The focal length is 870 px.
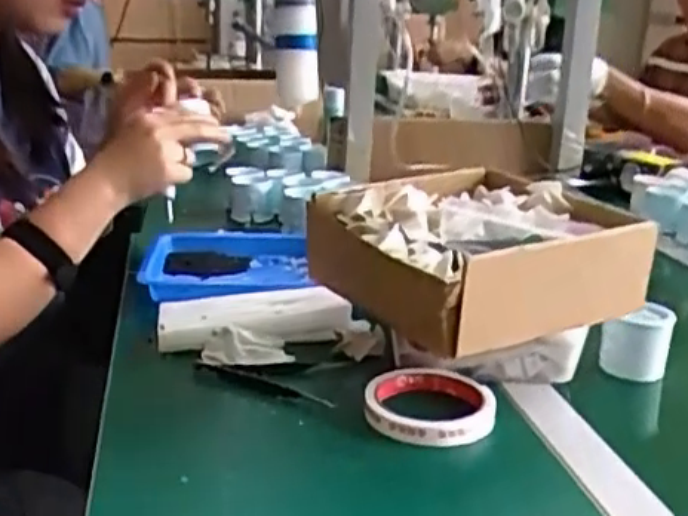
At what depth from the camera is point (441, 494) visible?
0.518 metres

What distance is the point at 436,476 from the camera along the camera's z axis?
54.6 centimetres

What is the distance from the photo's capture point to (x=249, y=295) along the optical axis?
0.787m

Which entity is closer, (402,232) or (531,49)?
(402,232)

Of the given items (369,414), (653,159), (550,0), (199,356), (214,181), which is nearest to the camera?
(369,414)

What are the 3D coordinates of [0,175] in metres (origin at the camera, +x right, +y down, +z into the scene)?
(-0.308, -0.074, 0.780)

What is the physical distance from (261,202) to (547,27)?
88.2 cm

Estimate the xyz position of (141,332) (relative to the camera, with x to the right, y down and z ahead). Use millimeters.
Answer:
(-179, 66, 769)

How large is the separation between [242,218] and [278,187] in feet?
0.256

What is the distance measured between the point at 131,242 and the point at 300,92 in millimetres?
508

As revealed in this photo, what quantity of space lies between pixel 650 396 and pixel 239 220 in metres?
0.572

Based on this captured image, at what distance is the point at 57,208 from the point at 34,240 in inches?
3.61

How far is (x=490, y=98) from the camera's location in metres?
2.119

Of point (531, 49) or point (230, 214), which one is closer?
point (230, 214)

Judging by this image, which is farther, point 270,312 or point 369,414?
point 270,312

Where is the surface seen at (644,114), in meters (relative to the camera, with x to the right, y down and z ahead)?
(0.561, -0.267, 1.633)

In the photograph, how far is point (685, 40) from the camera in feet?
6.558

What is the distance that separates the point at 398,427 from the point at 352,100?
2.413ft

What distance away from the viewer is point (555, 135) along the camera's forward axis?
1379 millimetres

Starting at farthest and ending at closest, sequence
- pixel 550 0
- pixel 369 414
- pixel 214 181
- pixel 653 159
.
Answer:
pixel 550 0 > pixel 653 159 > pixel 214 181 > pixel 369 414

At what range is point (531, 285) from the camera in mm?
567

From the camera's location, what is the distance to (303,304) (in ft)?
2.448

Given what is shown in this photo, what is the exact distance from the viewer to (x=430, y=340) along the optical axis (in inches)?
22.28
